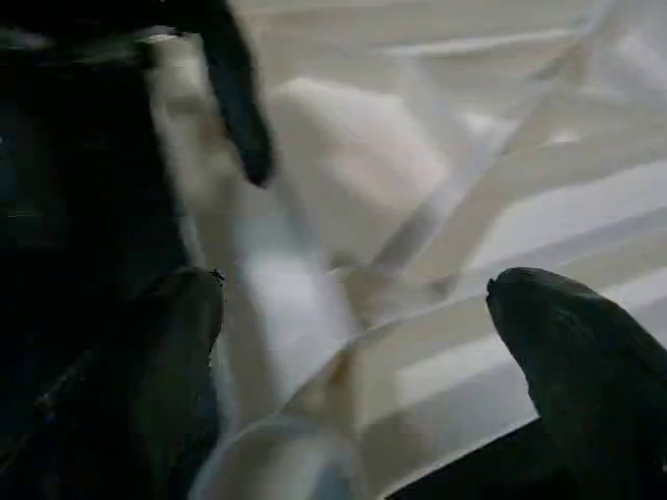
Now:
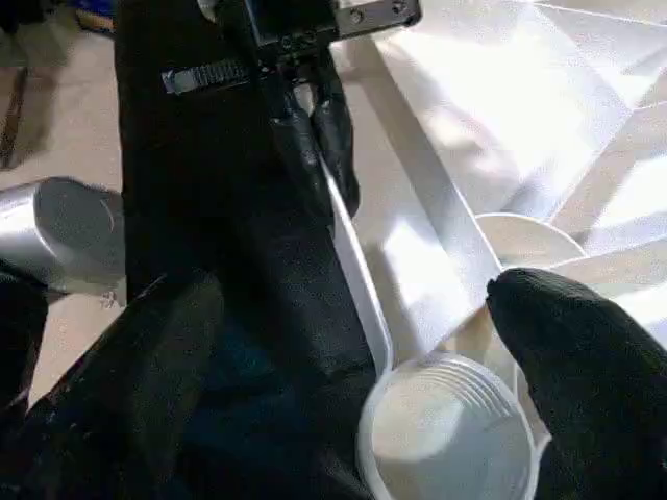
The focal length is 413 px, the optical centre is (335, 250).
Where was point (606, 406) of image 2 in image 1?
on the gripper
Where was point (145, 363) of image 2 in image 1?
on the gripper
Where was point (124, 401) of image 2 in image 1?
on the gripper
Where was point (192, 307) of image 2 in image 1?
on the gripper
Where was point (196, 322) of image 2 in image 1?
on the gripper
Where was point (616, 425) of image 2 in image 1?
on the gripper
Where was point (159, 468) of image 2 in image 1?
on the gripper
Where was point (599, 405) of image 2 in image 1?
on the gripper
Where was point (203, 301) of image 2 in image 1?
on the gripper
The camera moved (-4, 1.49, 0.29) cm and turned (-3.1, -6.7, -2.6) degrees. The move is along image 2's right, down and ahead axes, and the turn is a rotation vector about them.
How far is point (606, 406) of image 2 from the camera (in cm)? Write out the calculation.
In image 1: it moves with the camera, so can't triangulate
Estimated depth ~ 6.2 cm
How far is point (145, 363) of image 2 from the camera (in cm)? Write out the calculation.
In image 1: it moves with the camera, so can't triangulate
Estimated depth ~ 6.7 cm
